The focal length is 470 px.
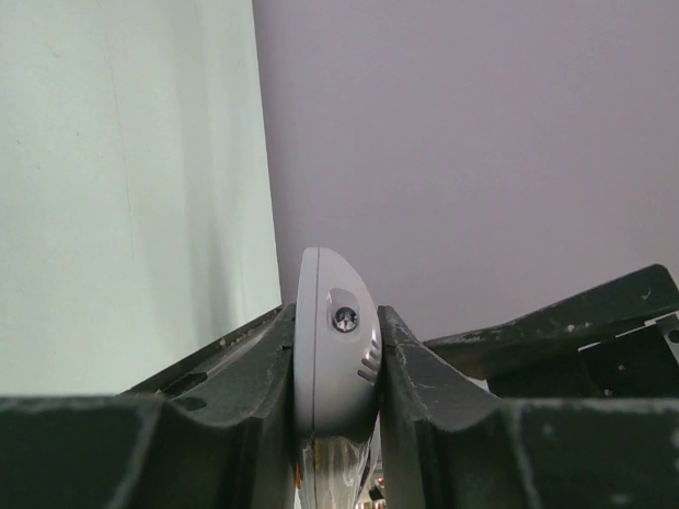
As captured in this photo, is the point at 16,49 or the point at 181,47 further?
the point at 181,47

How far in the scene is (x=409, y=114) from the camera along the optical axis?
32.15 inches

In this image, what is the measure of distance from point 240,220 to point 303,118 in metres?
0.28

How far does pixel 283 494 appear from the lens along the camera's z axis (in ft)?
0.30

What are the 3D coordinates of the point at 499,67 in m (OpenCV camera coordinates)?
(0.272, -0.317, 0.791)

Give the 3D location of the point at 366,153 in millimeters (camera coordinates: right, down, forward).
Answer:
(47, -177, 830)

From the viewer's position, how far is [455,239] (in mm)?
812

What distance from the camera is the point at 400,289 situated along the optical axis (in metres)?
0.83

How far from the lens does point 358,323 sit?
0.332ft

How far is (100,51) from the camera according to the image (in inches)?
14.63

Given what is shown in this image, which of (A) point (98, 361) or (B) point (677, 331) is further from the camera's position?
(A) point (98, 361)

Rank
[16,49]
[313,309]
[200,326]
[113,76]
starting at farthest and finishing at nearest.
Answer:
[200,326]
[113,76]
[16,49]
[313,309]

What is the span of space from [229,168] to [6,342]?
1.334 ft

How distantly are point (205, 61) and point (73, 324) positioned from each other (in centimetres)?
38.6

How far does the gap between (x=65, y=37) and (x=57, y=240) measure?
0.476 ft

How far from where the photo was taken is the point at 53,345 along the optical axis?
11.61 inches

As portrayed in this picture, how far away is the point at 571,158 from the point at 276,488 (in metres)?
0.83

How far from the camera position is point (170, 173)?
46.6 cm

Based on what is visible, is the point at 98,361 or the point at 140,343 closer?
the point at 98,361

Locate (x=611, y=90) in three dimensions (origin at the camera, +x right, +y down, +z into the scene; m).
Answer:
(0.450, -0.271, 0.765)

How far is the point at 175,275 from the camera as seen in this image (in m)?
0.46

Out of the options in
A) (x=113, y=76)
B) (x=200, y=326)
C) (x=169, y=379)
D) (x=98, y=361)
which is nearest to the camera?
(x=98, y=361)

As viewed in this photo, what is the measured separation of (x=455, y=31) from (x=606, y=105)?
0.921 feet
